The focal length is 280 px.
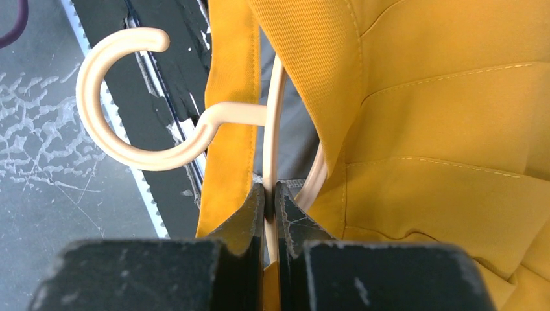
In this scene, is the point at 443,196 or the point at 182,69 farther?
the point at 182,69

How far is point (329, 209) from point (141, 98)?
181 millimetres

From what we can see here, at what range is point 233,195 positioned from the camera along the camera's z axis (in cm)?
19.7

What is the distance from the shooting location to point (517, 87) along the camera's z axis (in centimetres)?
14.6

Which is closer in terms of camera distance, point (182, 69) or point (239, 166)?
point (239, 166)

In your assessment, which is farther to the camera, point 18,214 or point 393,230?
point 18,214

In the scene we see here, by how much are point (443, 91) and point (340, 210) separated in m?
0.096

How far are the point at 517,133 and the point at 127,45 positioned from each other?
200 mm

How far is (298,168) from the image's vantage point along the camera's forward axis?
0.192 metres

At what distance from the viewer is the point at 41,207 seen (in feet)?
0.988

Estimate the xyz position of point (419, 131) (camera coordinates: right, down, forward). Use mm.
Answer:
(89, -15, 169)

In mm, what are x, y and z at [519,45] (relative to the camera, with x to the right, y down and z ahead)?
(127, -58, 144)

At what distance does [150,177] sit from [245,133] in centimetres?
11.4

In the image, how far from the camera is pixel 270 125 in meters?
0.125

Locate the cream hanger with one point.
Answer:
(90, 97)

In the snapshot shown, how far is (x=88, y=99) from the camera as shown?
0.124 metres

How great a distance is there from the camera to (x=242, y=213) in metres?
0.099

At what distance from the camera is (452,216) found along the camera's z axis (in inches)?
6.40
